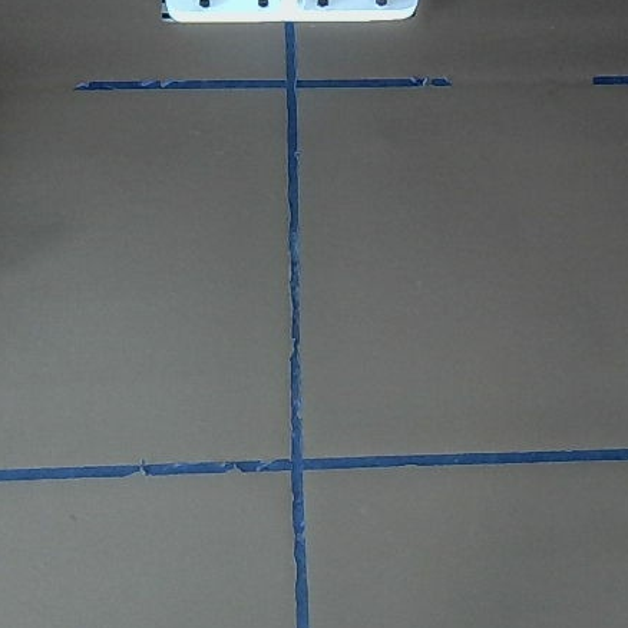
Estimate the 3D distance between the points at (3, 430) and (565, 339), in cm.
49.3
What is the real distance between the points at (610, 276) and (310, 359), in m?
0.29
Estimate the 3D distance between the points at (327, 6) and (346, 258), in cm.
29.0
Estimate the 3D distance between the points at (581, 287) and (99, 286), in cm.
43.9
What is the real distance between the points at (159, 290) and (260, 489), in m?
0.21
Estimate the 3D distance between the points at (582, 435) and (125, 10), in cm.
62.6
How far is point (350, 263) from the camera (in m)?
0.92
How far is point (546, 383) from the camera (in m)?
0.88
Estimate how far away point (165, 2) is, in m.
1.02
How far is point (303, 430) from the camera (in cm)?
84.5
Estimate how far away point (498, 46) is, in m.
1.02
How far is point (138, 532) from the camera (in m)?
0.81
